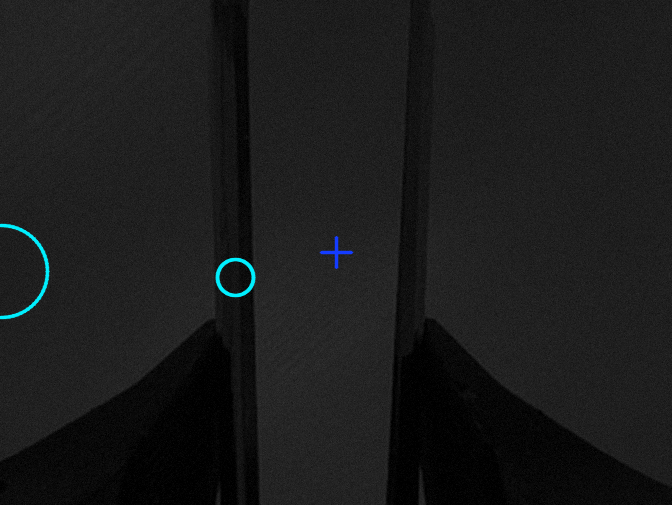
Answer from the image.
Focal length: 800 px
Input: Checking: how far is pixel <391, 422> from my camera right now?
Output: ~0.339 m
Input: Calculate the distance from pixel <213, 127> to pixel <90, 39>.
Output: ~0.057 m
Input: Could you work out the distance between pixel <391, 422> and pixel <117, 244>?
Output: ~0.135 m
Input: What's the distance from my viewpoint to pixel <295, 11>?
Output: ~0.301 m
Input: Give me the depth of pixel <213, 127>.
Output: ~0.311 m
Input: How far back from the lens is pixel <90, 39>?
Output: ~0.304 m
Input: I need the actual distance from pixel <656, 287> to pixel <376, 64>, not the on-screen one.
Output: ~0.145 m
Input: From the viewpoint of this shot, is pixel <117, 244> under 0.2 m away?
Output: no
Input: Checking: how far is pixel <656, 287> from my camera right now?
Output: ~0.325 m
